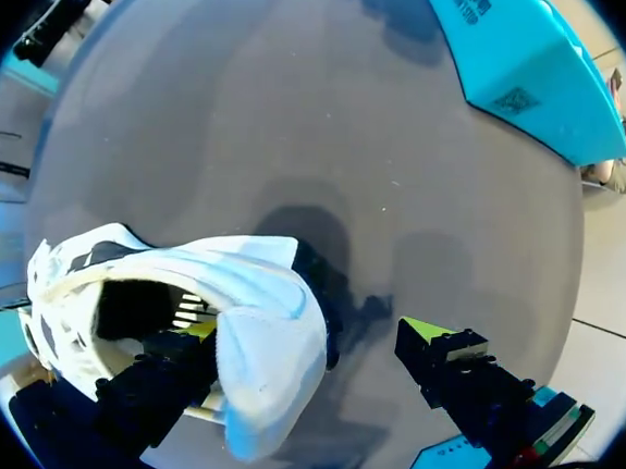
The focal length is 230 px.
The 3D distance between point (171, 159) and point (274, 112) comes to 90 millimeters.
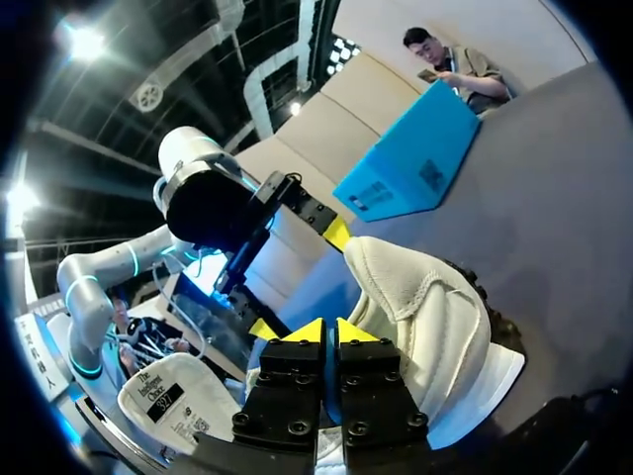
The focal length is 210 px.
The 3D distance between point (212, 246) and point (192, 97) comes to 4479 millimeters.
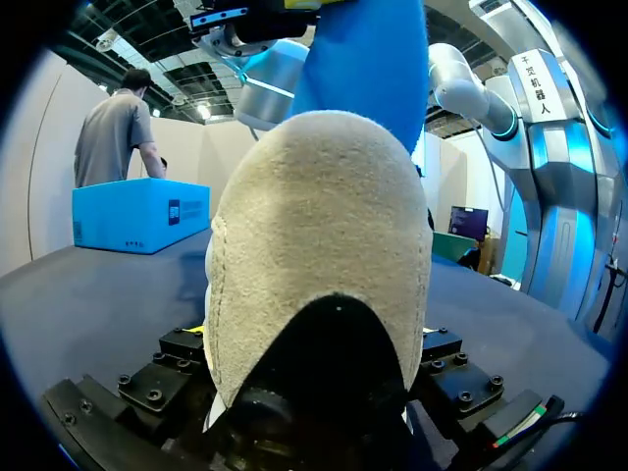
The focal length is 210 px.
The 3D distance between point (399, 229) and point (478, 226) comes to 2538 millimeters.
